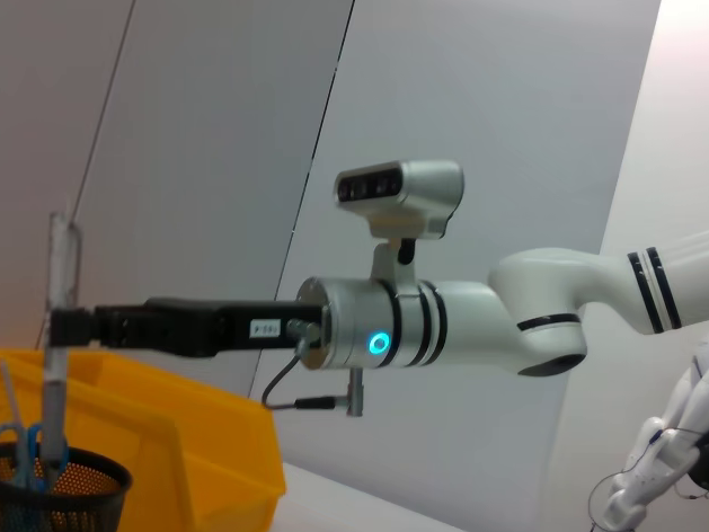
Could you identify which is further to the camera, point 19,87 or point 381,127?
point 381,127

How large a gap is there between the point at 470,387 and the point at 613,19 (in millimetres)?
495

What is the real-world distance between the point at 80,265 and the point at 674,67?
240.1 centimetres

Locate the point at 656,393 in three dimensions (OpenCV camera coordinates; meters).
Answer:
(1.047, 0.445, 2.413)

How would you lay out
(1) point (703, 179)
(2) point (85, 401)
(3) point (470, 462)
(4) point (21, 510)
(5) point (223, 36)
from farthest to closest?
(1) point (703, 179)
(3) point (470, 462)
(5) point (223, 36)
(2) point (85, 401)
(4) point (21, 510)

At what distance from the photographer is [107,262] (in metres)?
0.64

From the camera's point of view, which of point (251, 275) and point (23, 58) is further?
point (251, 275)

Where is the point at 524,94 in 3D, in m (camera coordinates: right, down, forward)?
(0.219, -0.222, 0.892)

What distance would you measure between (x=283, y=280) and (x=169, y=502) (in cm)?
52.0

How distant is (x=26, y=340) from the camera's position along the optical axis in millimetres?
569

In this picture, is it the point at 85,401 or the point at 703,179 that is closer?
the point at 85,401

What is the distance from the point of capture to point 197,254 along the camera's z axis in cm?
76.7

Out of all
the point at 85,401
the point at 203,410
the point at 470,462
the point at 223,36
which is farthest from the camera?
the point at 470,462

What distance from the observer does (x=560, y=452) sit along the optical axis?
2481 millimetres

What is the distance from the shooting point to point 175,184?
2.303 ft

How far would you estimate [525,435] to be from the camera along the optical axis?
84.6cm

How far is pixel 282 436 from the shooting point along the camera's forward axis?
3.069ft

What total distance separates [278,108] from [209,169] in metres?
0.15

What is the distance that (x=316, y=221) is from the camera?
960 mm

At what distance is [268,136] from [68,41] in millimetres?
332

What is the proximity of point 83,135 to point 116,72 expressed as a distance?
6.4 cm

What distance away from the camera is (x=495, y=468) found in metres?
0.85

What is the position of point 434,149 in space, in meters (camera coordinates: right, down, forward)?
(0.107, -0.156, 0.920)
